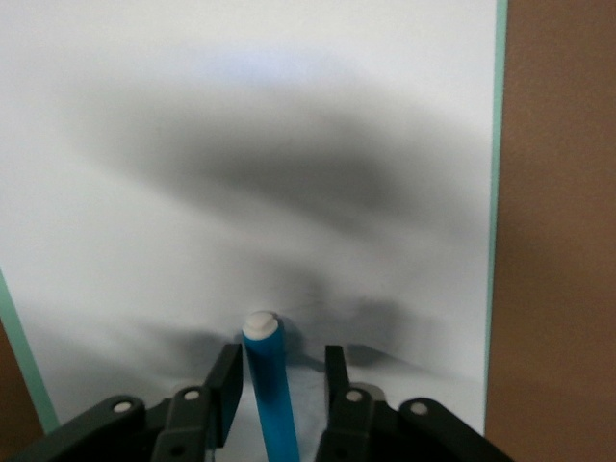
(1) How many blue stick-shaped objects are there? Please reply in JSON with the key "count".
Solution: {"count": 1}
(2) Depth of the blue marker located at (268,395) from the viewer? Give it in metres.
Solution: around 0.160 m
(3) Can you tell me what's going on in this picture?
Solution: A blue, pen-like object with a whitish end sits between two black gripper fingers over a white surface with green edges, with brown areas at the sides.
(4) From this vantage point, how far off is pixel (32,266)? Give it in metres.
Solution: around 0.162 m
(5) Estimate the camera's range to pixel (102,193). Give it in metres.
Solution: around 0.151 m
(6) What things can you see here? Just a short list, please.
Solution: Blue marker-like stick, black gripper fingers, white surface, green edging, brown surface
